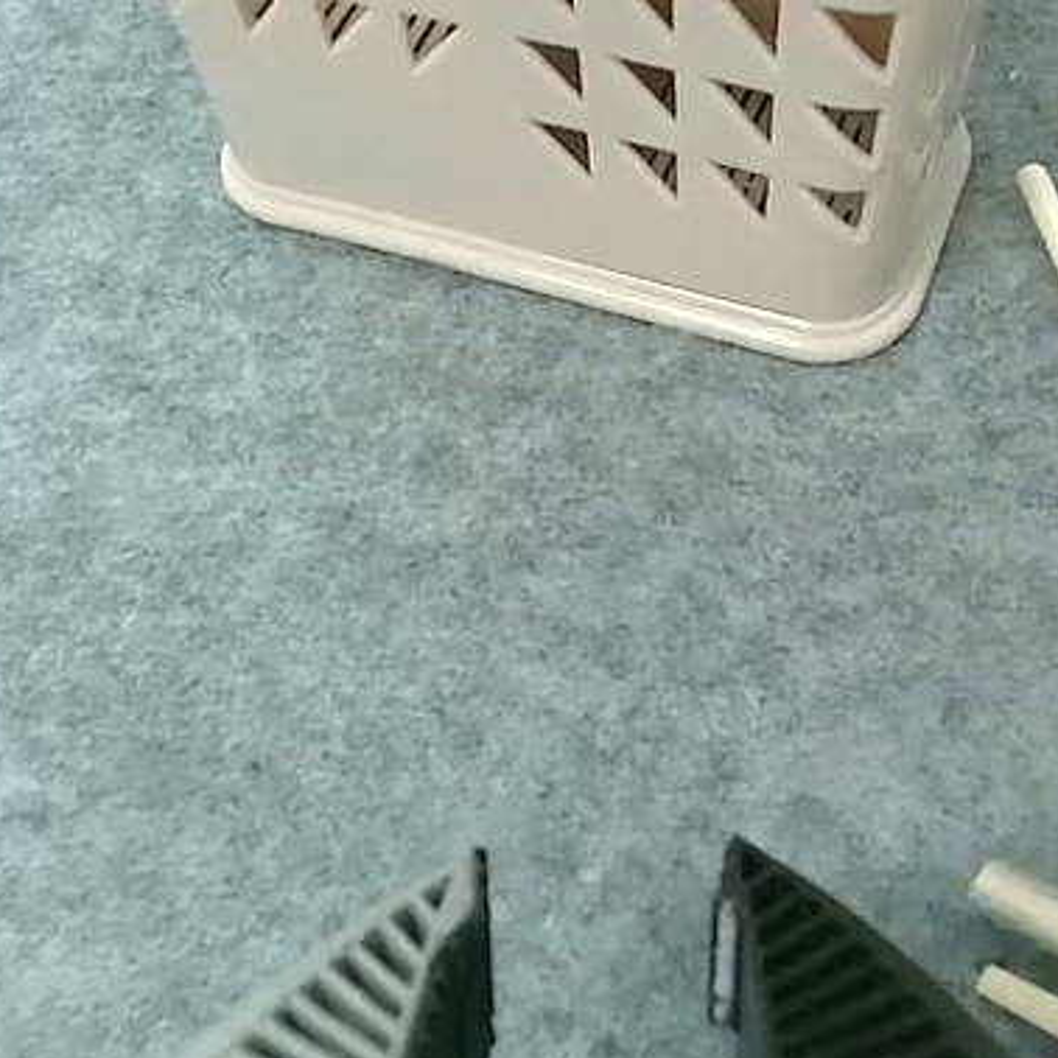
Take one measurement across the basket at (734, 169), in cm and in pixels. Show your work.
True size ≈ 14.5 cm
Opposite edges: (225, 180), (964, 180)
Size in the image = 964 − 225 = 739 px
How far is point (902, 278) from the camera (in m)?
0.230
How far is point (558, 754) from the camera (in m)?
0.205
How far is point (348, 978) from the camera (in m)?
0.106
